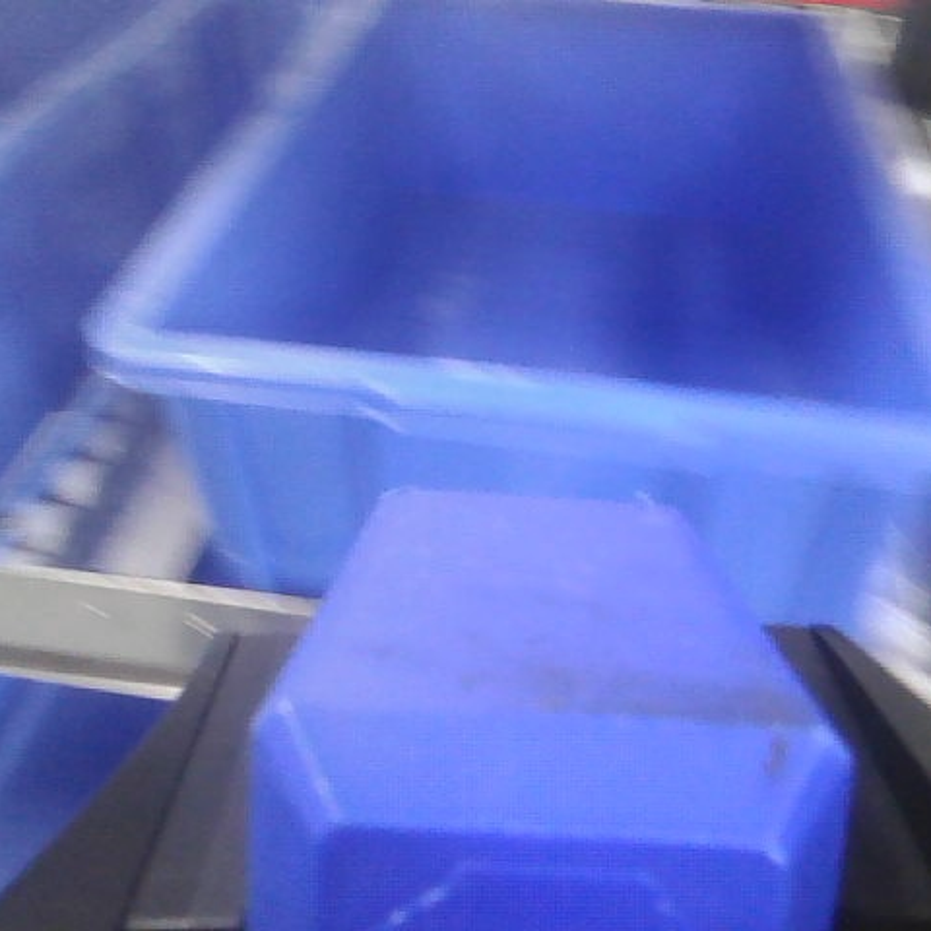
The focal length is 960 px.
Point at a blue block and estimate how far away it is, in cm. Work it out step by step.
Position in the image: (544, 716)
Edge pixels: (260, 709), (821, 709)
Size in the image = 821 - 260 = 561 px
Actual size ≈ 4.2 cm
Depth = focal length * actual size / size in the image = 960 * 4.2 / 561 = 7.2 cm
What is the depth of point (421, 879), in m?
0.06
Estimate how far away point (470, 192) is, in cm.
81.6
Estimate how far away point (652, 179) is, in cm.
79.1
